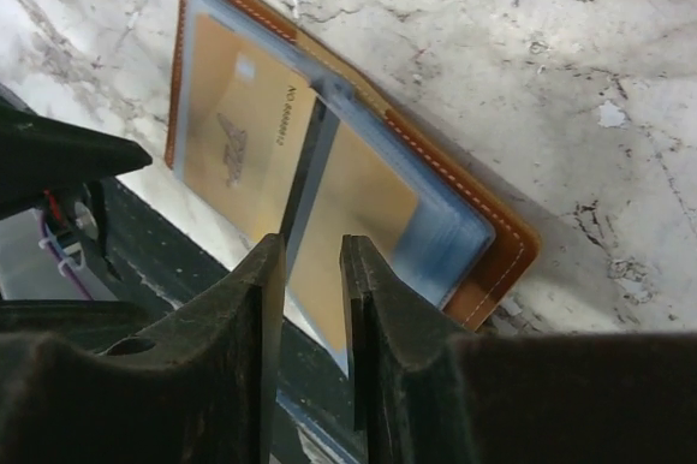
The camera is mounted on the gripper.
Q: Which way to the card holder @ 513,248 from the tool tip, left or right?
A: Right
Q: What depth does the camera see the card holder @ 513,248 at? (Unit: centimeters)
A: 14.0 centimeters
